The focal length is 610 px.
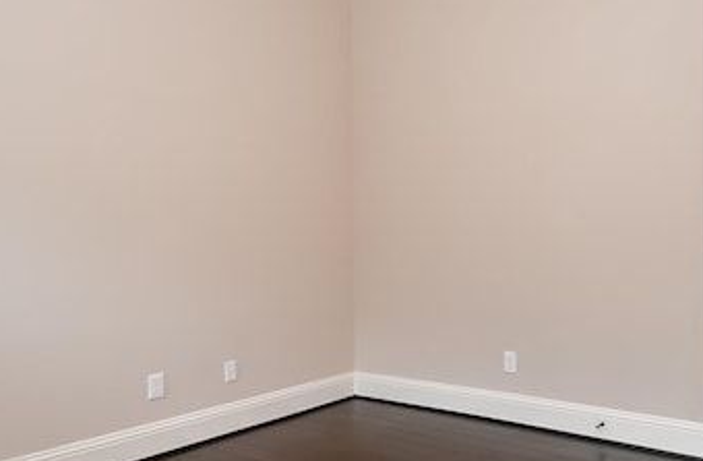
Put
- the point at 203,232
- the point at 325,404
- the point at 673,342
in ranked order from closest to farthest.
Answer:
the point at 673,342
the point at 203,232
the point at 325,404

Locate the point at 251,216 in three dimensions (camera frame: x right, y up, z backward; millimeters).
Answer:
(-579, 80, -3735)

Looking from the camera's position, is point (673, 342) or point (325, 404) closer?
point (673, 342)

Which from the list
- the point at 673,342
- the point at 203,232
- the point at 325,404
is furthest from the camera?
the point at 325,404

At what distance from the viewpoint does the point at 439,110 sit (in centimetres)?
392

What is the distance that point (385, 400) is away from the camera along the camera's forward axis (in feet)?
13.6

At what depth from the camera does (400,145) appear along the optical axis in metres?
4.13

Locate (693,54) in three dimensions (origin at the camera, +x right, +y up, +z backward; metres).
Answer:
(1.69, 0.86, -2.85)

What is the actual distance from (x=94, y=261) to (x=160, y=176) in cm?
55

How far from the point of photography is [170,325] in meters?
3.33

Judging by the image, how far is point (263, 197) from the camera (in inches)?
150

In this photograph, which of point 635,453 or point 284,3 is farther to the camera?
point 284,3

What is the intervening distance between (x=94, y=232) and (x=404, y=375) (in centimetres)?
211

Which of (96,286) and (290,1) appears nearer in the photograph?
(96,286)

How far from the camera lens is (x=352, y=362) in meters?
4.35

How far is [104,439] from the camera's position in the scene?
120 inches

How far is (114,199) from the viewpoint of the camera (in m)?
3.13

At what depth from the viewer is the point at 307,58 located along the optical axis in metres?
4.11

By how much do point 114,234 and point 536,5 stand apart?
2.60 meters

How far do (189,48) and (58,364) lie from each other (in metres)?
1.74

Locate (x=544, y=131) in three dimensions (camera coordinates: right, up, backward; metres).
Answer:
(1.12, 0.57, -3.40)

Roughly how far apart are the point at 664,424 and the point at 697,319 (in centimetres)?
57

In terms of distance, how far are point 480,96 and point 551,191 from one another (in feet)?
2.51
